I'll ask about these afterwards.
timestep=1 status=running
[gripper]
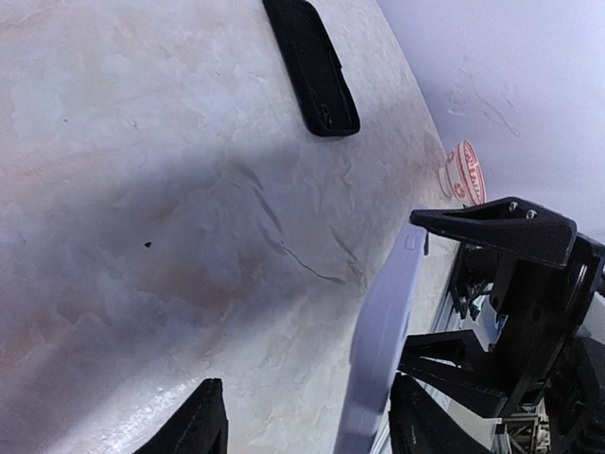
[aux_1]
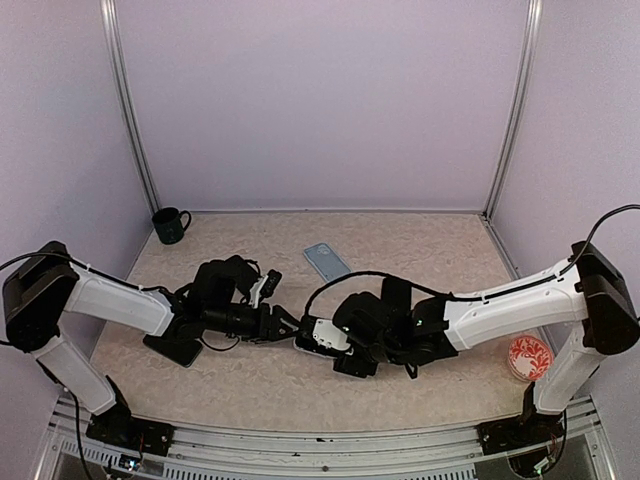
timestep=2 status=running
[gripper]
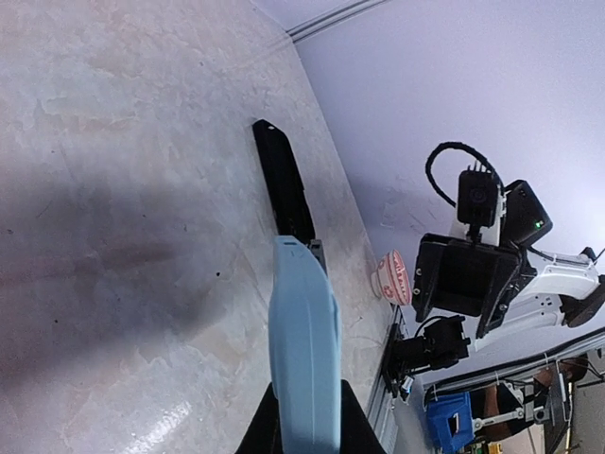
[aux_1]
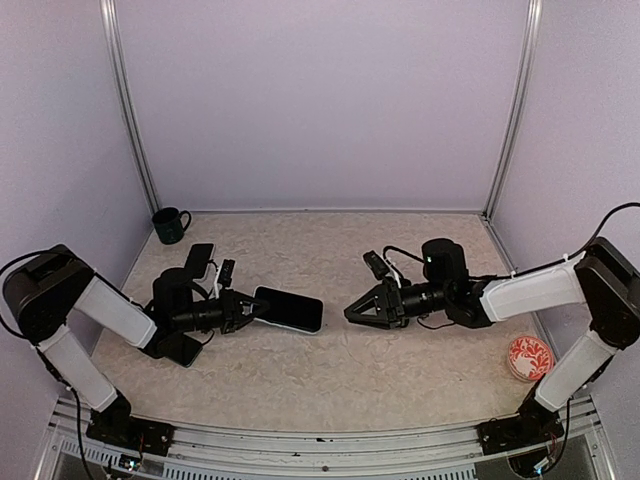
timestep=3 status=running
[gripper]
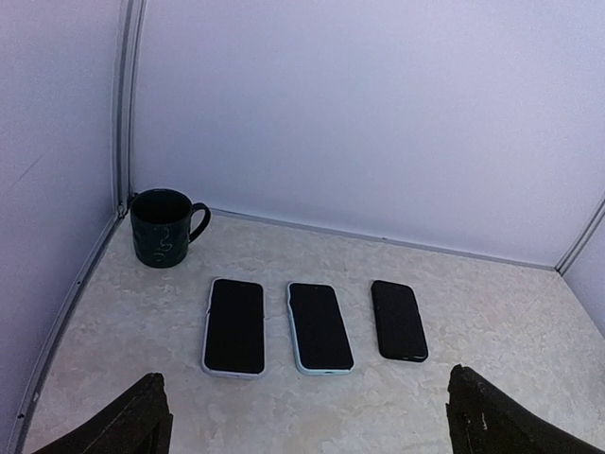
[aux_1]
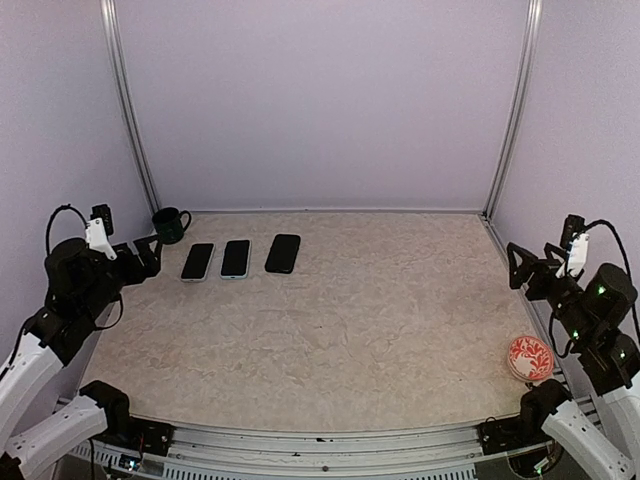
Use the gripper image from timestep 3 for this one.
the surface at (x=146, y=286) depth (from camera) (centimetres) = 42
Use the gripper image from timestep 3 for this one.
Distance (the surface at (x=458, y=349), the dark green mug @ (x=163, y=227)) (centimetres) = 47
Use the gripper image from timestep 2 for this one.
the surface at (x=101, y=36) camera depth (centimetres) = 19
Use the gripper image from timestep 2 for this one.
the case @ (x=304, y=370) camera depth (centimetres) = 6
